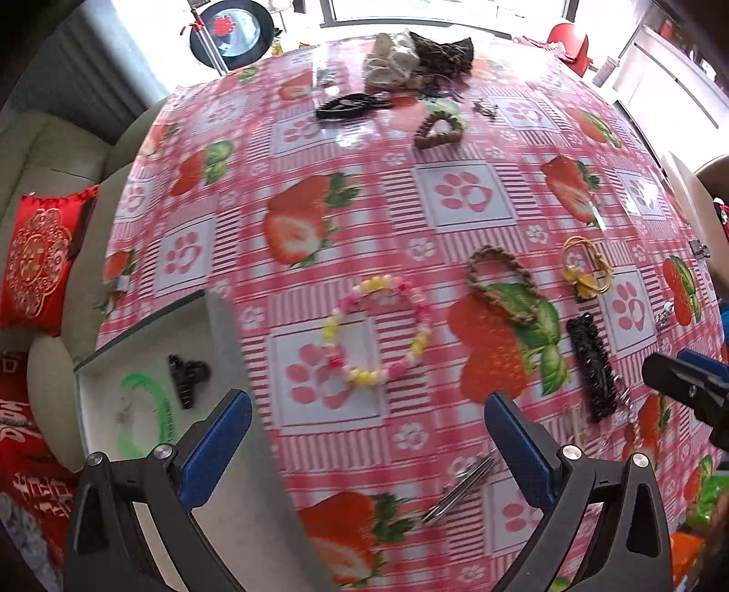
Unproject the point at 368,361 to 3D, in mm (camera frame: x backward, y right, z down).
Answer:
(-178, 1, 32)

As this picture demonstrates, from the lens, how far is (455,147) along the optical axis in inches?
8.77

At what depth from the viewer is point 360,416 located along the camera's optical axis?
168 mm

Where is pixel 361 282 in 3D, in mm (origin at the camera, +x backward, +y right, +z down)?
(-192, -4, -20)

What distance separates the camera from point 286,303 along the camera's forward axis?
0.20 meters

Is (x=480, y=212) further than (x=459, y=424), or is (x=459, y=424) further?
(x=480, y=212)

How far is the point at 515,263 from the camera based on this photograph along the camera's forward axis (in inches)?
7.30

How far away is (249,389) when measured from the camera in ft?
0.57

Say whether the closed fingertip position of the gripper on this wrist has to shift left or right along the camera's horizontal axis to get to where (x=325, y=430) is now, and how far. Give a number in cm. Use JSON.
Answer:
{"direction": "left", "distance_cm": 2.7}

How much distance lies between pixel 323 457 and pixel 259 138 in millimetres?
317

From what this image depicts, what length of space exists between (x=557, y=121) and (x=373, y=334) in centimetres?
34.3

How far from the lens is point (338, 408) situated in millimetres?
171

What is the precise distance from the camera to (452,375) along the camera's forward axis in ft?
0.56

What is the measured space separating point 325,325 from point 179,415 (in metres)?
0.14

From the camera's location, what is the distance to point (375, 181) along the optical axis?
8.58 inches

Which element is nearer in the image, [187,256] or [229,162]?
[187,256]

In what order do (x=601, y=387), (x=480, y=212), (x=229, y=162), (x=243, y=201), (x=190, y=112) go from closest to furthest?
(x=601, y=387) → (x=480, y=212) → (x=243, y=201) → (x=229, y=162) → (x=190, y=112)

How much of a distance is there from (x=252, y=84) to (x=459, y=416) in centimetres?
51.1

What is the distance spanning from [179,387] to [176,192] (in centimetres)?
22.7

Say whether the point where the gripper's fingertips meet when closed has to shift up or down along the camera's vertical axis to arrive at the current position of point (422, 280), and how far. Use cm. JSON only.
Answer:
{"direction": "up", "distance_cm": 5.6}

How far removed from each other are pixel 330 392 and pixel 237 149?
0.911ft

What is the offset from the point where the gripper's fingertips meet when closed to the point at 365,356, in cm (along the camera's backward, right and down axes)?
(-4.8, -0.1, -0.6)

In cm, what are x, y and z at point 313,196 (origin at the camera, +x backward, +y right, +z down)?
(-22.0, -4.6, -9.6)

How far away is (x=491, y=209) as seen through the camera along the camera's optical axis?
0.657 ft

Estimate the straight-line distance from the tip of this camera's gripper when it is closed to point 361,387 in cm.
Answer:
4.5

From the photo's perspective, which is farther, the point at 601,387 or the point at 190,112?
the point at 190,112

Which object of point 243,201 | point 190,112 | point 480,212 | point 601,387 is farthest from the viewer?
point 190,112
